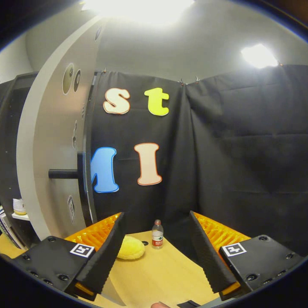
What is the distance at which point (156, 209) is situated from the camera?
3.154 feet

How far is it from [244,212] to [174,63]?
160.0 centimetres

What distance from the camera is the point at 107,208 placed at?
0.855 metres

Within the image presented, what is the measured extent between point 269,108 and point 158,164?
2.893 feet

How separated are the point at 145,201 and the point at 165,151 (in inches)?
17.28

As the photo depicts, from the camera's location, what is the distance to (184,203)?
96.6 centimetres

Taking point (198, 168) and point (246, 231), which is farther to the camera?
point (198, 168)

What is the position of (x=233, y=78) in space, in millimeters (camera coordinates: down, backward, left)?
(-657, -766, -579)

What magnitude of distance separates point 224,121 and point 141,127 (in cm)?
58.1

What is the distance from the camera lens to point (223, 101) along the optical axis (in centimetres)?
85.1

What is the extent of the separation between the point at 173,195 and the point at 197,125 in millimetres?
629

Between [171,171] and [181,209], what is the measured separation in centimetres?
34.4

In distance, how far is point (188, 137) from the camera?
1.034 meters

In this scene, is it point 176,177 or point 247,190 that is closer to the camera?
point 247,190

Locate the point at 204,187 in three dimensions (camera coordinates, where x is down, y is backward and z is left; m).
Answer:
(0.268, -0.910, -0.354)

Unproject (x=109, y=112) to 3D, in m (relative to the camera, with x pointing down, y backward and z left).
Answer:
(-0.334, -0.915, 0.315)

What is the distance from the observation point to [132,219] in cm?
89.7

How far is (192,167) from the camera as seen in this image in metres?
0.992

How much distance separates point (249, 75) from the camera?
2.157 ft

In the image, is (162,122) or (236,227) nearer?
(236,227)

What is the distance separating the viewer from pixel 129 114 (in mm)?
965
